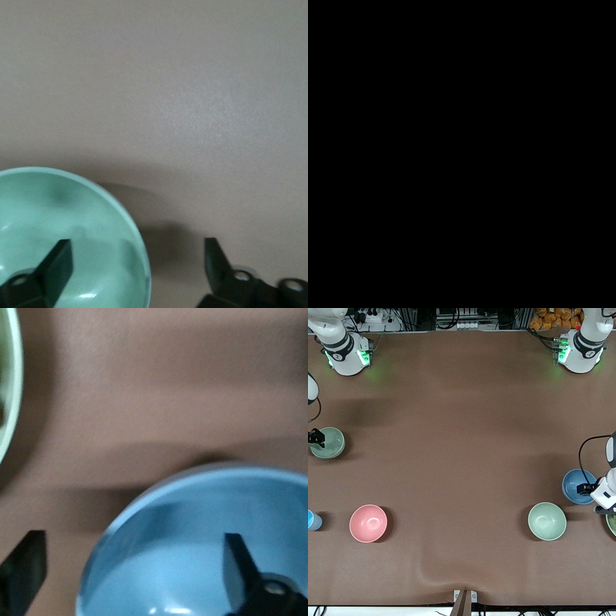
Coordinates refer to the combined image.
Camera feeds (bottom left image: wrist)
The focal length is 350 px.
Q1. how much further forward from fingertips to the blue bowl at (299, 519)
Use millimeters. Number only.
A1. 15

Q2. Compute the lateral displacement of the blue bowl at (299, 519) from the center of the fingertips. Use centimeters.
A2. right by 8.3

